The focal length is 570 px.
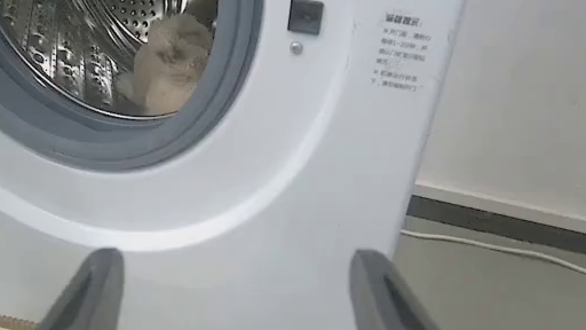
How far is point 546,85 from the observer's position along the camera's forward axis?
2.976ft

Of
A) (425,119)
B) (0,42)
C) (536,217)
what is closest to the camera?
(425,119)

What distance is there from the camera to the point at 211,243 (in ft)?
1.641

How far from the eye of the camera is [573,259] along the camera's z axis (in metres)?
1.005

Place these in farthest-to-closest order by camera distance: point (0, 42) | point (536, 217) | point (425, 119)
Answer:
point (536, 217) > point (0, 42) > point (425, 119)

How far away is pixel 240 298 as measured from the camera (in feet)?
1.718

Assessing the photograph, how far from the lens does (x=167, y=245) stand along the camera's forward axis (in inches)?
20.44

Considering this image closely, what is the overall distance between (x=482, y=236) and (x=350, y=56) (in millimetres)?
741

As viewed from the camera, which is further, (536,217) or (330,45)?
(536,217)

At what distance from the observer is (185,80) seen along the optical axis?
620mm

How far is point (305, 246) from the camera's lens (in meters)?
0.472

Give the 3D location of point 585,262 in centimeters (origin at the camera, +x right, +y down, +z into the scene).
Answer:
(49.4, 16.9, 100.1)

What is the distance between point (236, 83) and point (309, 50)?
0.065 metres

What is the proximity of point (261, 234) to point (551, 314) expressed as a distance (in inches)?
24.21

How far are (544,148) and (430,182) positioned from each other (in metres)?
0.183

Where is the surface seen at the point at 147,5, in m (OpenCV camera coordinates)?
(-0.218, -0.237, 0.844)

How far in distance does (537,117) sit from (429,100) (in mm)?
615

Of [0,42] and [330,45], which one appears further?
[0,42]

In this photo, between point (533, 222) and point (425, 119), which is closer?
point (425, 119)

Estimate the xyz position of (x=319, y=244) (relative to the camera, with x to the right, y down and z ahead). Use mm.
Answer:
(21, 66, 467)

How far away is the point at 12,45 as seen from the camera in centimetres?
58.4

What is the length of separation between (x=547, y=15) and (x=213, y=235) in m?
0.624

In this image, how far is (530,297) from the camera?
91.9 centimetres
